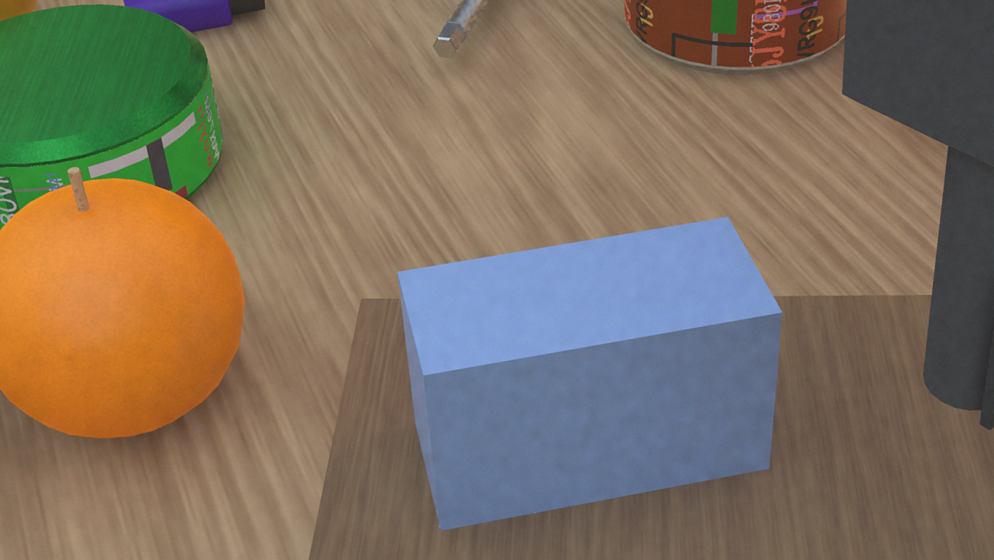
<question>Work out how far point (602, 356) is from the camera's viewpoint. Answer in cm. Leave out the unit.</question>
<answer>30.2</answer>
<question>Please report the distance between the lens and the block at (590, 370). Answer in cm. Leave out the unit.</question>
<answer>30.4</answer>
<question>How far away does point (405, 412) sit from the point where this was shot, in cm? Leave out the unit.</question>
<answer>35.3</answer>
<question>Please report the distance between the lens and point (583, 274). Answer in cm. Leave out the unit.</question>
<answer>31.8</answer>
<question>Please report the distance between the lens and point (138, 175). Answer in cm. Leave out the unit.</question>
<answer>40.6</answer>
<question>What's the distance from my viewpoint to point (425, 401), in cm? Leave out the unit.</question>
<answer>30.2</answer>
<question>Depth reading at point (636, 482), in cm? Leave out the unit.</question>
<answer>32.6</answer>
